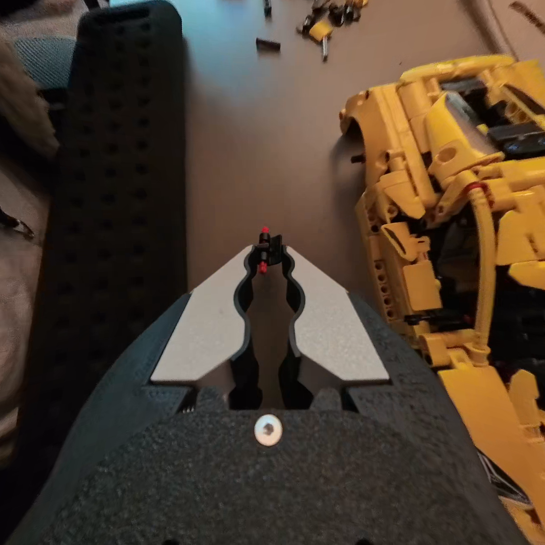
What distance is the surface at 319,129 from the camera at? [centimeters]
19.5 cm
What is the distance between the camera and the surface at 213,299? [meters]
0.092 m
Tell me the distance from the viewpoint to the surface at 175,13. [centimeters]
22.1 cm
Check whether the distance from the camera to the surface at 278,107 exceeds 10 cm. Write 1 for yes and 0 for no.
1
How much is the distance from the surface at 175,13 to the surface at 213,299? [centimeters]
29.9 cm
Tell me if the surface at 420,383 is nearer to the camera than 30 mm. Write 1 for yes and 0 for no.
0
